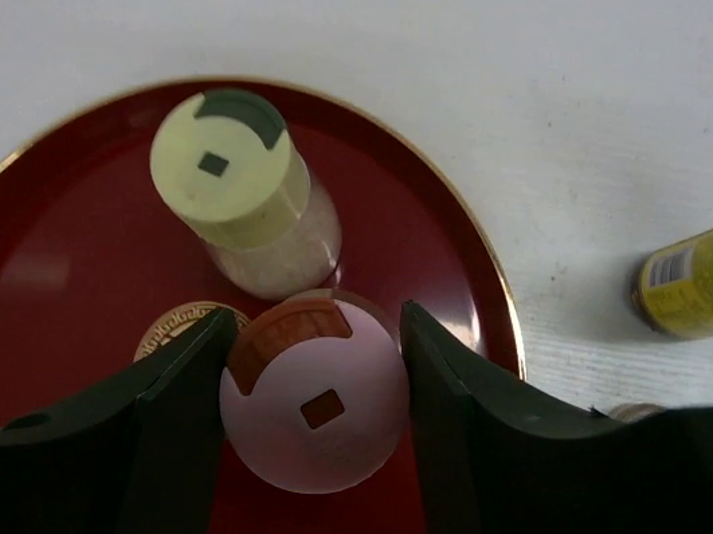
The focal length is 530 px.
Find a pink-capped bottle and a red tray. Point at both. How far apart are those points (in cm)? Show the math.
Pink-capped bottle: pixel (314, 417), depth ~ 11.7 cm
Red tray: pixel (65, 246), depth ~ 28.6 cm
Difference in the image plane ~ 14.8 cm
Depth difference = 28.6 - 11.7 = 16.9 cm
Total distance = sqrt(difference in the image plane**2 + depth difference**2) = sqrt(14.8**2 + 16.9**2) = 22.5 cm
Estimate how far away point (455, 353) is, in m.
0.104
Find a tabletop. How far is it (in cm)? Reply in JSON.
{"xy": [506, 32], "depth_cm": 29.7}
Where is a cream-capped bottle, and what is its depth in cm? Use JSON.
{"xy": [228, 168], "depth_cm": 16.9}
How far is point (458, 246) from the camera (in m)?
0.260
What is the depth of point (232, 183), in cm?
16.8
